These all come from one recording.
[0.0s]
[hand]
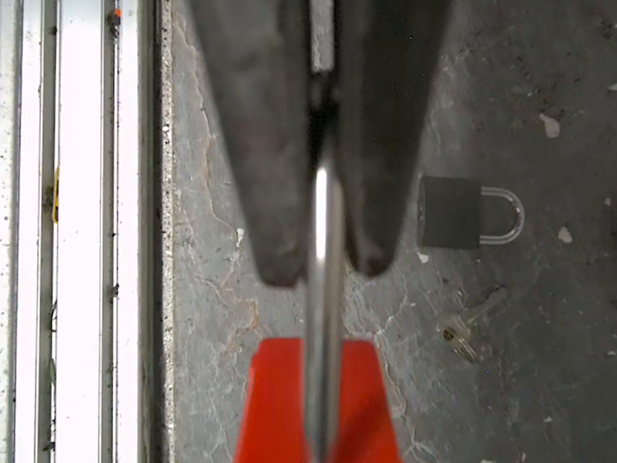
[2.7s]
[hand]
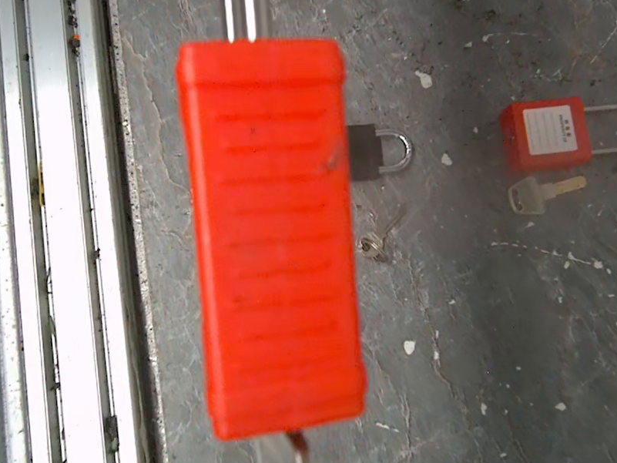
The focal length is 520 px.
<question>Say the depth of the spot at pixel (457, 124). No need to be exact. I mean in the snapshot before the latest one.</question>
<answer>26 cm.</answer>
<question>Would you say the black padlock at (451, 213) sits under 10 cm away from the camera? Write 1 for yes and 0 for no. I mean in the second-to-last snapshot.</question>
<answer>0</answer>
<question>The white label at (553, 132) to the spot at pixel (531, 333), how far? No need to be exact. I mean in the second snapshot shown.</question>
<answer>12 cm.</answer>
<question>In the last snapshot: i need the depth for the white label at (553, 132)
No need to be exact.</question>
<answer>32 cm.</answer>
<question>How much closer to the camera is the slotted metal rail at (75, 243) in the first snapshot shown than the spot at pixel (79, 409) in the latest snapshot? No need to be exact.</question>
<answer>5 cm.</answer>
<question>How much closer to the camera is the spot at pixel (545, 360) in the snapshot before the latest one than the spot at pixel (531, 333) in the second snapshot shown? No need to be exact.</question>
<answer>7 cm.</answer>
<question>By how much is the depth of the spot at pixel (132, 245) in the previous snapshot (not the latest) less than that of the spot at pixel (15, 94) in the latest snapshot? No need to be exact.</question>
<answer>7 cm.</answer>
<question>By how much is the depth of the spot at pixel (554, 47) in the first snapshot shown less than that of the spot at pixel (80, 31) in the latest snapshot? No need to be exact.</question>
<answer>7 cm.</answer>
